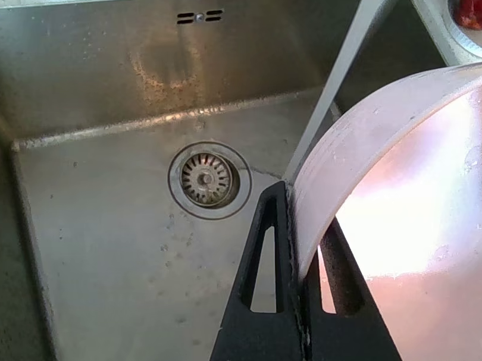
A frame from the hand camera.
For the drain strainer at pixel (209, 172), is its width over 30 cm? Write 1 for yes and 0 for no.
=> 0
